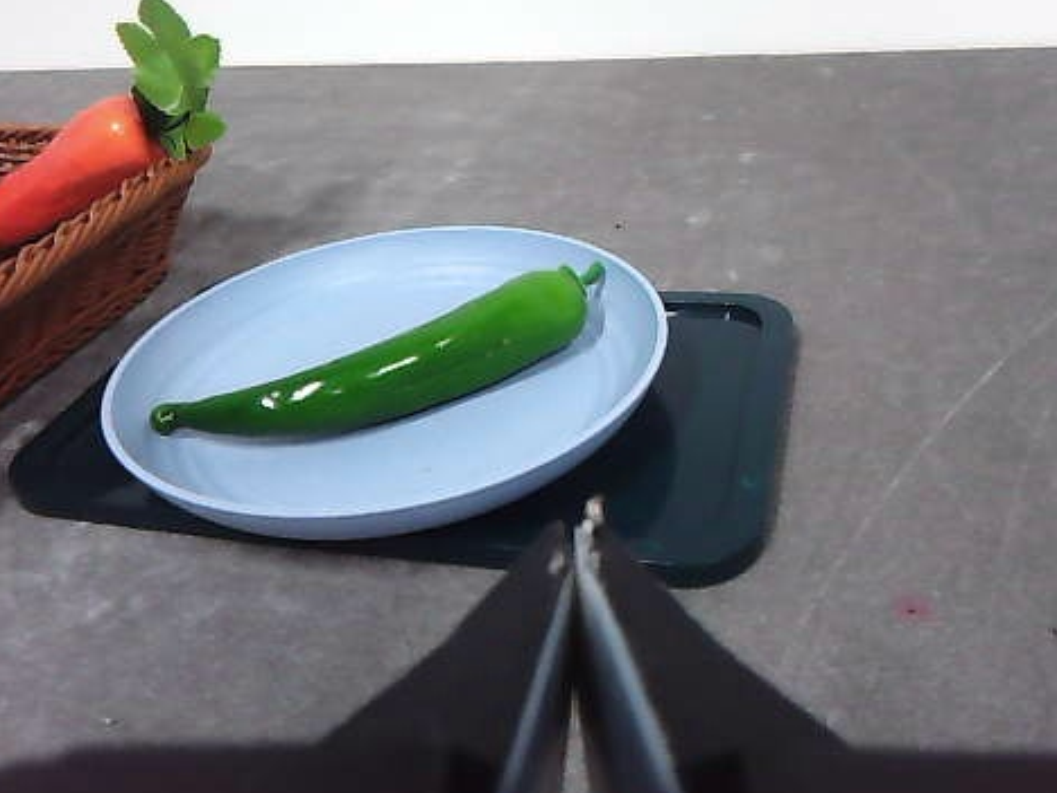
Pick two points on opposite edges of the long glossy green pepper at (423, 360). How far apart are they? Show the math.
Physical size: about 13.8 cm
Edge pixels: (221, 433), (587, 302)
Size in pixels = sqrt((587 - 221)^2 + (433 - 302)^2) = 389 px
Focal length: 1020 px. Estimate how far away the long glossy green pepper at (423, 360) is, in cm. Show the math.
Distance = focal length * physical size / size in pixels = 1020 * 13.8 / 389 = 36.2 cm
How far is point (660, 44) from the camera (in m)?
0.725
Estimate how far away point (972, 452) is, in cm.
33.2
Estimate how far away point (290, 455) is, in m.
0.351
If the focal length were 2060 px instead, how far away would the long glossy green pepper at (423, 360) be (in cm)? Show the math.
Distance = focal length * physical size / size in pixels = 2060 * 13.8 / 389 = 73.1 cm
